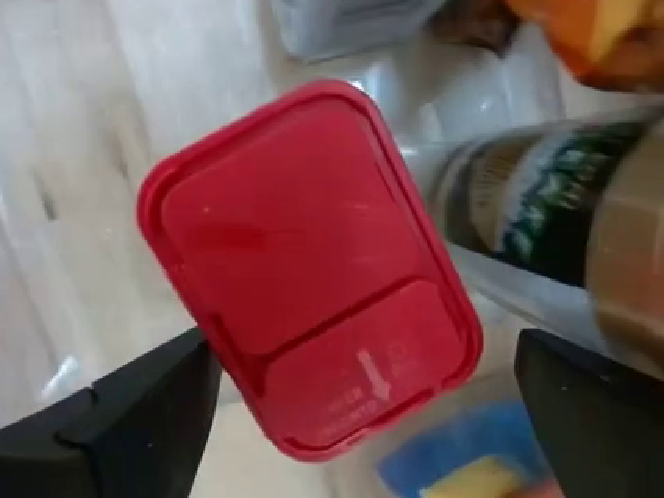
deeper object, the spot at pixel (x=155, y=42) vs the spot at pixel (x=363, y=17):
The spot at pixel (x=155, y=42)
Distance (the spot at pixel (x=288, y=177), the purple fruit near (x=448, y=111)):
Not found
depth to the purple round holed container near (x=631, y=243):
Purple round holed container not visible
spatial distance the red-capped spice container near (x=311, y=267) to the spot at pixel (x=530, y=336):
4.7 centimeters
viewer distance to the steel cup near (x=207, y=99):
Not visible
